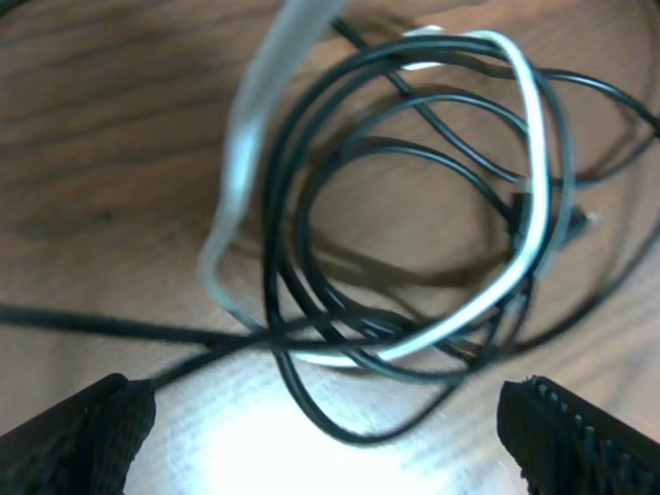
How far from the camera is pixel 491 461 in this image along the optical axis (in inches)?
8.27

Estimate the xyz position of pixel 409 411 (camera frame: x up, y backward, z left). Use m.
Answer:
(-0.074, -0.201, -0.036)

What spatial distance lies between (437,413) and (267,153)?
139 mm

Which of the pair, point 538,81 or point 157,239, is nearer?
point 157,239

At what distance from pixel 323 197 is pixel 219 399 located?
0.09m

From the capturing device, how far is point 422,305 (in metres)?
0.20

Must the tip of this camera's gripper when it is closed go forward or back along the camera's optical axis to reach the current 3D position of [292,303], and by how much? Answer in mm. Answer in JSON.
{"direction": "forward", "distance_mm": 94}

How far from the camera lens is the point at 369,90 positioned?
202 millimetres

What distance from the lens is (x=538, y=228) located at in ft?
0.68

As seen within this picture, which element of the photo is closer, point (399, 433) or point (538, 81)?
point (399, 433)

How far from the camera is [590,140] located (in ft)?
0.76

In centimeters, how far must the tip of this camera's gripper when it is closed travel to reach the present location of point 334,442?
10.9

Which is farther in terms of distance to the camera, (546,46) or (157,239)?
(546,46)

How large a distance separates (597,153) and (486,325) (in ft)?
0.36

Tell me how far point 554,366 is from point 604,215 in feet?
0.27

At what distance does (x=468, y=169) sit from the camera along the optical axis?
0.21 meters

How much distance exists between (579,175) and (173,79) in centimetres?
20.1

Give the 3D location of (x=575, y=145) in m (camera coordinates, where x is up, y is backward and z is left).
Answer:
(0.053, -0.228, -0.126)

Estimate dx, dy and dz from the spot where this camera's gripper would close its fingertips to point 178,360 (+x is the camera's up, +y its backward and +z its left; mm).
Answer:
(-11, -82, 59)

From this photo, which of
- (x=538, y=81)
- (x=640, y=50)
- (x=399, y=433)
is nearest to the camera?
(x=399, y=433)

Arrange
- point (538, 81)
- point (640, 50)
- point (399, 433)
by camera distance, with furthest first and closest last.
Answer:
point (640, 50)
point (538, 81)
point (399, 433)

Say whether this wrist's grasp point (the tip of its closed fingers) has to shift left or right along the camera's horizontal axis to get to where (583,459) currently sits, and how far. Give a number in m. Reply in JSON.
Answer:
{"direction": "right", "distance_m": 0.043}

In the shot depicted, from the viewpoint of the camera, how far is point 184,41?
18.2 centimetres

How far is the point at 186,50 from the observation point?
0.599ft

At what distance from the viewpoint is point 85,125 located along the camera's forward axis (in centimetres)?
17.2

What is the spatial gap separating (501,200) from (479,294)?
4.7cm

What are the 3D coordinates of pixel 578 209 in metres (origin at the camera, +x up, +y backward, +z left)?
(0.019, -0.226, -0.126)
